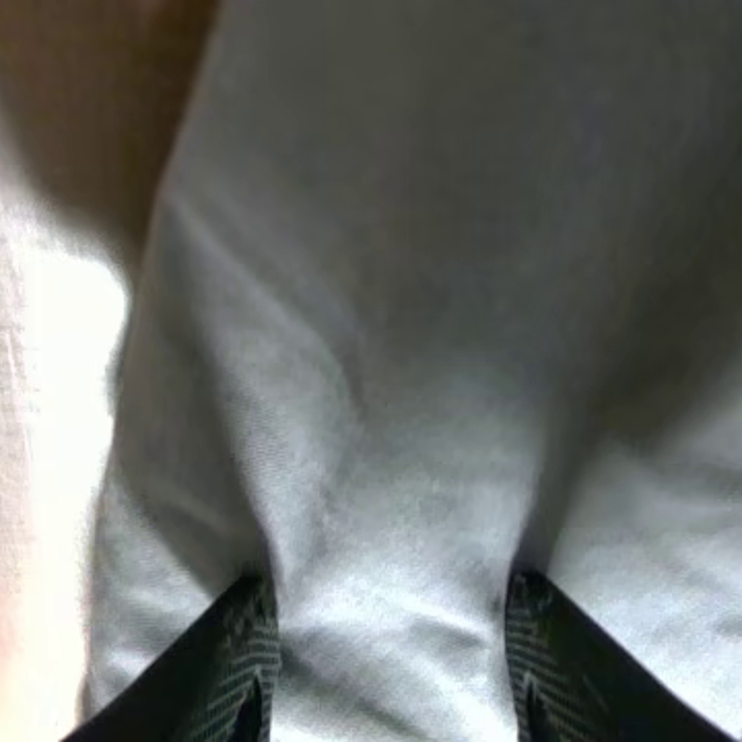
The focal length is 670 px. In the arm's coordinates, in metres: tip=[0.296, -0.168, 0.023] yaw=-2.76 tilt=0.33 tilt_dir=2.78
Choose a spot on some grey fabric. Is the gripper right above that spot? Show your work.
Grey fabric: at (590, 318)
Going straight down, the gripper lands at: (362, 521)
Error right in the picture: about 0.037 m
Error up in the picture: about 0.029 m
Picture right, in the arm's axes = (cos(yaw), sin(yaw)) = (cos(-2.76), sin(-2.76)) = (-0.928, -0.372)
Picture up, in the arm's axes = (-sin(yaw), cos(yaw)) = (0.372, -0.928)
Move = error right * picture right + error up * picture up = 0.037 * (-0.928, -0.372) + 0.029 * (0.372, -0.928) = (-0.024, -0.041) m
Goal = tip + move = (0.296, -0.168) + (-0.024, -0.041) = (0.272, -0.209) m
Distance to move = sqrt((-0.024)^2 + (-0.041)^2) = 0.048 m
Lined up (within 0.02 m)? 0.048 >= 0.02, so no
